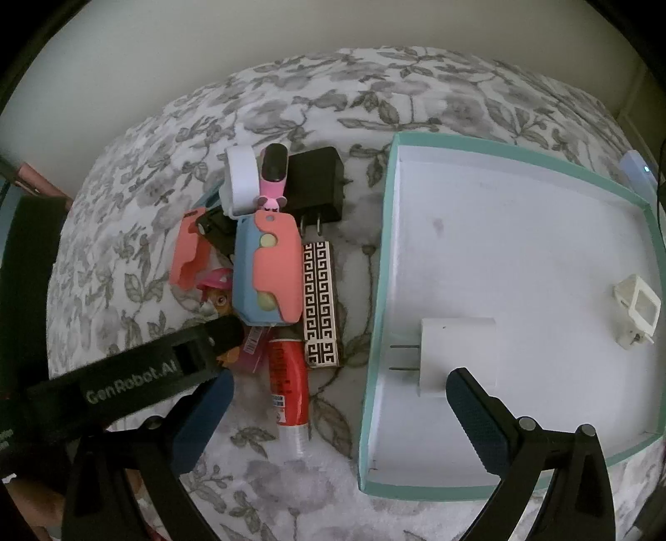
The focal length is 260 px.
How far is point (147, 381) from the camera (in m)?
0.066
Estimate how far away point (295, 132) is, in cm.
21.1
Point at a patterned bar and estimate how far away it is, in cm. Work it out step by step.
Position in the image: (321, 304)
Edge pixels: (316, 241), (324, 367)
Span in pixels = √((324 − 316)² + (367 − 241)²) = 126 px
True span ≈ 7.8 cm
Distance from the camera = focal length × true span / span in pixels = 260 × 7.8 / 126 = 16.1 cm
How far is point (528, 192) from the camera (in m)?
0.151
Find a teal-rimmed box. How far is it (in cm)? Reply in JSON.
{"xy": [515, 153], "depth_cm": 13.9}
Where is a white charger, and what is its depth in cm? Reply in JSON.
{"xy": [458, 350], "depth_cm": 11.5}
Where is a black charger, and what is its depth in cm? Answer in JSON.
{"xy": [318, 187], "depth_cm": 16.0}
